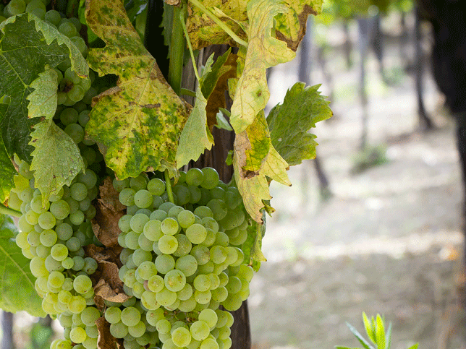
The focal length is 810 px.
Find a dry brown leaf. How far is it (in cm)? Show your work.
Location: (108, 214)
Opposite edges: (107, 247), (108, 176)
Span in the image = √((108 - 107)² + (247 - 176)²) = 71 px
Actual span ≈ 4.9 cm
Distance = focal length · actual span / span in the image = 810 · 4.9 / 71 = 55.9 cm
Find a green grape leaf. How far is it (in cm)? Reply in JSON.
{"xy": [134, 95], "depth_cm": 52.7}
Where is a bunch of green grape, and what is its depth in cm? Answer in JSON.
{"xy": [156, 290], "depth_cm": 51.0}
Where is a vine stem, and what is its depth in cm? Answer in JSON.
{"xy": [217, 21], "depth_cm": 51.2}
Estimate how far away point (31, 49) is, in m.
0.516
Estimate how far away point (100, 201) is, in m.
0.557
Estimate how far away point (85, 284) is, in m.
0.540
